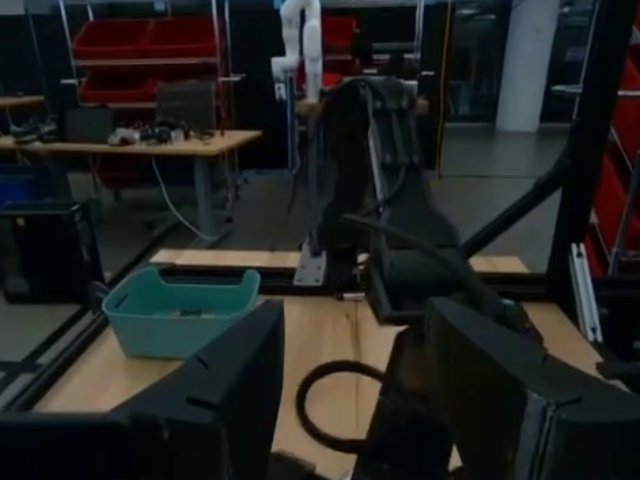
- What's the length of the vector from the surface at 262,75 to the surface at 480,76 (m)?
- 2.54 m
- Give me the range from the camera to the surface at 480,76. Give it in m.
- 4.76 m
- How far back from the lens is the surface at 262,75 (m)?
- 3.53 m
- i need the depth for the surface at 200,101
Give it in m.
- 3.08 m
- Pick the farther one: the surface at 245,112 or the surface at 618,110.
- the surface at 245,112
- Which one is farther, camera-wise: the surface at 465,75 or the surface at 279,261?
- the surface at 465,75
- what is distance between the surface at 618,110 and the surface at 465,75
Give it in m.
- 3.56 m
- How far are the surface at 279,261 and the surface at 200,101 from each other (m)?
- 2.53 m
